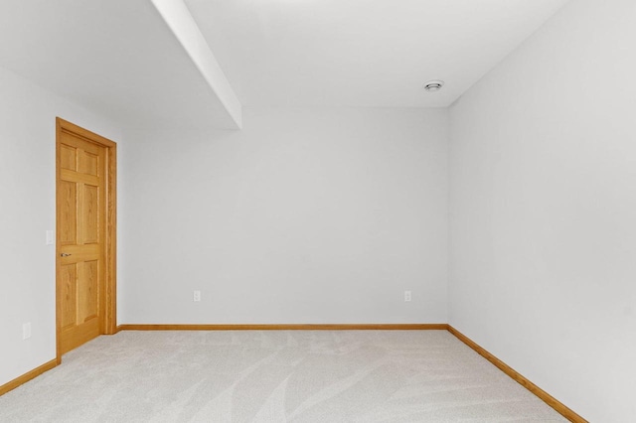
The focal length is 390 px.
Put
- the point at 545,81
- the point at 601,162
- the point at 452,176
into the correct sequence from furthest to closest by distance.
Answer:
the point at 452,176
the point at 545,81
the point at 601,162

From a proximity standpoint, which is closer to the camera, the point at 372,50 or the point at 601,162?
the point at 601,162

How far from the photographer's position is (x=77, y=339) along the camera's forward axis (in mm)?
3643

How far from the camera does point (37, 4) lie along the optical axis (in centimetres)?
185

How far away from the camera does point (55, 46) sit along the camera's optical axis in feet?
7.57

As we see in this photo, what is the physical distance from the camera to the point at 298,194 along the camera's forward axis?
4352 millimetres

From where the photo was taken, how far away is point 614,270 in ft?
6.57

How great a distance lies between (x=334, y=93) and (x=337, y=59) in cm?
82

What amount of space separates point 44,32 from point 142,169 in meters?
2.30

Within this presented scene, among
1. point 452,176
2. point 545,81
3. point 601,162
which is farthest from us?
point 452,176

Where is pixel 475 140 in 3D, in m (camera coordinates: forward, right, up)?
(3.63, 1.45, 0.65)

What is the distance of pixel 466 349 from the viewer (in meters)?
3.61

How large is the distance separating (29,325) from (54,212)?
34.6 inches

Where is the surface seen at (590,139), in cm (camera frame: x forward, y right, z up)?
(216, 149, 39)

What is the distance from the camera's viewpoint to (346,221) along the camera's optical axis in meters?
4.36

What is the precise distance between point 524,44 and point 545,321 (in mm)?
1903

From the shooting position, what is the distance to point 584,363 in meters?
2.19

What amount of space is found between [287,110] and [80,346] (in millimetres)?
3101

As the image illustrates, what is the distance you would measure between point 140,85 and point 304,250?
2.28m

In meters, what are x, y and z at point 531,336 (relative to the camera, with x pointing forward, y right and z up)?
(2.70, 1.46, -0.85)

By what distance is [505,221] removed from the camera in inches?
121

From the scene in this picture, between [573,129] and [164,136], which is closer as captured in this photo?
[573,129]
